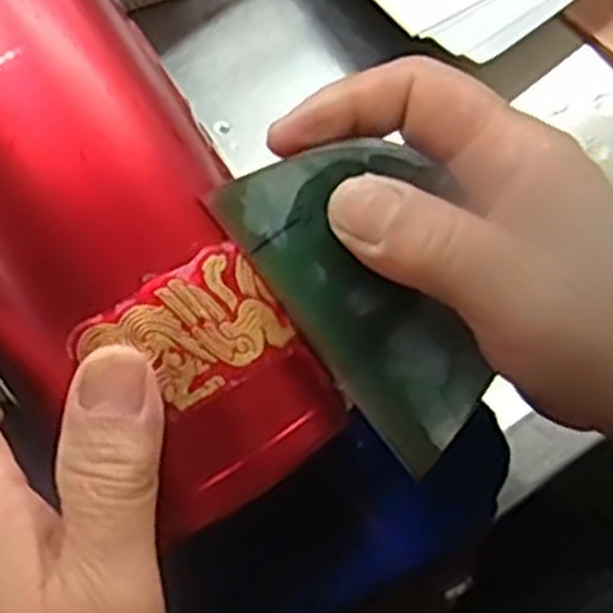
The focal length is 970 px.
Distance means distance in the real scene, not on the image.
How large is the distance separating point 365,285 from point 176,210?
0.174 ft

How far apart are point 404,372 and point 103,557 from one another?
9.2 cm

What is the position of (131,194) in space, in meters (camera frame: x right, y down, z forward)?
(-0.046, -0.029, 0.250)

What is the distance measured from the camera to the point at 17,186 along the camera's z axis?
248 millimetres

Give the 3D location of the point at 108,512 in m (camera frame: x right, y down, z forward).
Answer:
(-0.044, 0.045, 0.212)

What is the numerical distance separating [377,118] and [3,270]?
105 mm

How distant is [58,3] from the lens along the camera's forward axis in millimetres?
258

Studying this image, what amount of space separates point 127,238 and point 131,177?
0.055ft

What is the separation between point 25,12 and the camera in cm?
25.5

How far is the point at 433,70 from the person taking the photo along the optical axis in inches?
9.75

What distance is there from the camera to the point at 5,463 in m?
0.223

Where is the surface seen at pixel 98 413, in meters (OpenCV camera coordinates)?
(-0.048, 0.024, 0.220)

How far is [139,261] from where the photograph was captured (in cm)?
24.7

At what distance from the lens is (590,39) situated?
0.426 m

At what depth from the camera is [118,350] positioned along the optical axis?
221 millimetres

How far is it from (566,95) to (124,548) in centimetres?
29.2

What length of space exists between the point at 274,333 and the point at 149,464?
0.047 meters

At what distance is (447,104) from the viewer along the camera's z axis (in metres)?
0.248
